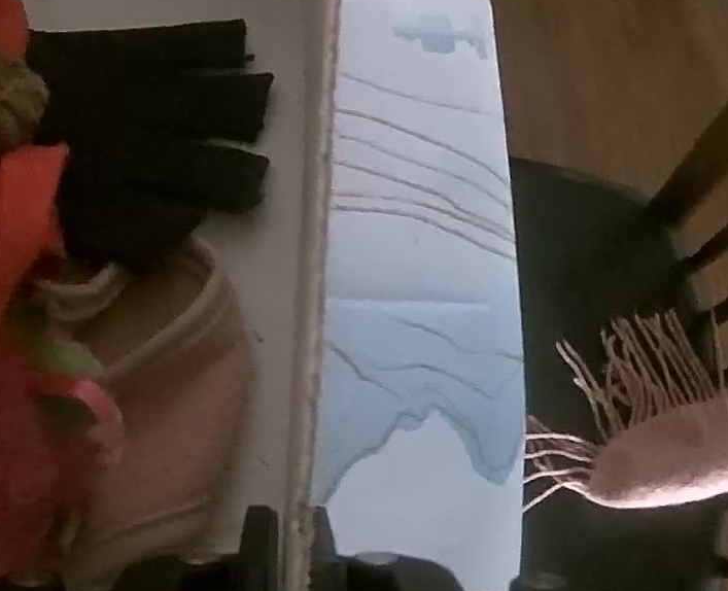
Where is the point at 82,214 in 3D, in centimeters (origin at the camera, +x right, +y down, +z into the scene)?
(-7.7, -2.3, 20.2)

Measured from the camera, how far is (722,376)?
579 mm

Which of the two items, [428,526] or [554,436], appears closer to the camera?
[428,526]

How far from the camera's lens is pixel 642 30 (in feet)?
4.302

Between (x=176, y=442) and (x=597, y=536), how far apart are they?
0.415 m

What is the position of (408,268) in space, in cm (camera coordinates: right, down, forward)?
(1.4, -0.8, 23.7)

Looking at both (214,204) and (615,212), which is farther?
(615,212)

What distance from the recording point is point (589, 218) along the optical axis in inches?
24.40

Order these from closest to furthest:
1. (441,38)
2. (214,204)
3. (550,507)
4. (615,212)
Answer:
(214,204) < (441,38) < (550,507) < (615,212)

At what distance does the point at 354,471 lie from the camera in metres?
0.212

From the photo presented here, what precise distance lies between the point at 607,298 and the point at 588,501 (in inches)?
6.38

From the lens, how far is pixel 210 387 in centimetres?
19.4

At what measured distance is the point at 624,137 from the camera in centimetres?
119.6

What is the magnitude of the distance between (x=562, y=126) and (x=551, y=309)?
0.703 meters

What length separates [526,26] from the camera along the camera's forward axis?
4.172 ft

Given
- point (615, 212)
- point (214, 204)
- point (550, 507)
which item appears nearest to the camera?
point (214, 204)

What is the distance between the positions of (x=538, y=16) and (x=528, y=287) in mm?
885

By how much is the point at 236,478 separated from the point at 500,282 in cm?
10.2

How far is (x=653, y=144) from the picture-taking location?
1200 mm

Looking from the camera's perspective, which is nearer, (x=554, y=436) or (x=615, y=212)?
(x=554, y=436)

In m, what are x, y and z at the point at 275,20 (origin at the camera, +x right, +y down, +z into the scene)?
(-0.030, -0.098, 0.258)

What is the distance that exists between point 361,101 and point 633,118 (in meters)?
1.084

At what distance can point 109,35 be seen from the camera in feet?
0.794
